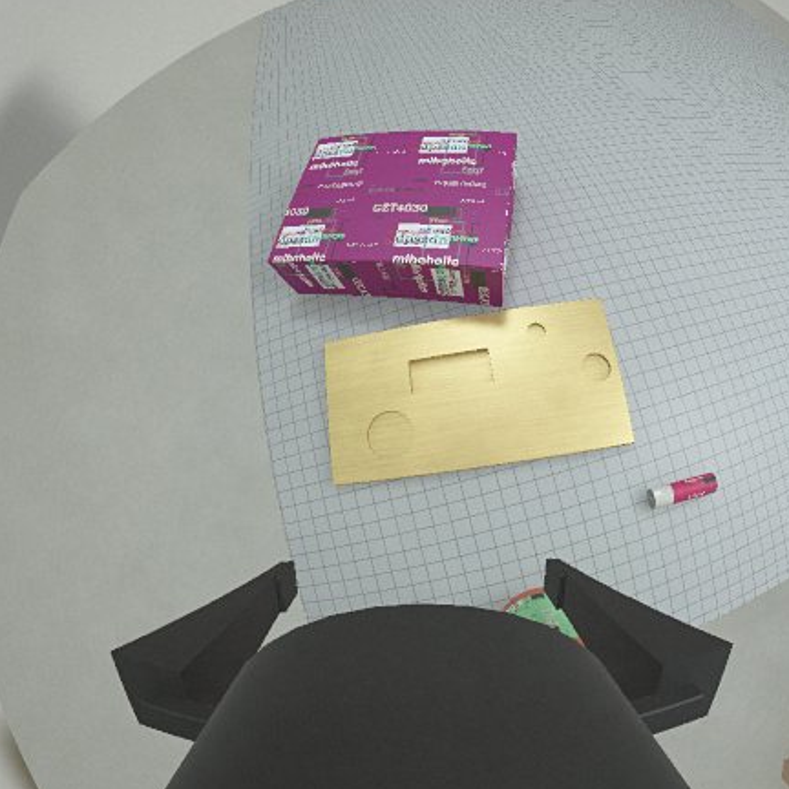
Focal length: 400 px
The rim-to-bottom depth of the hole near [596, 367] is 0.004 meters.
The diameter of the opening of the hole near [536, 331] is 0.013 meters.
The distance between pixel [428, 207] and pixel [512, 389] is 0.136 meters.
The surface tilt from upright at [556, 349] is 90°.
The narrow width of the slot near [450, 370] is 0.024 meters.
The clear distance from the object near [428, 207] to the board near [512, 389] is 0.006 meters.
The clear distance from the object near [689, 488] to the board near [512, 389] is 0.032 meters.
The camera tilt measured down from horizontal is 70°.
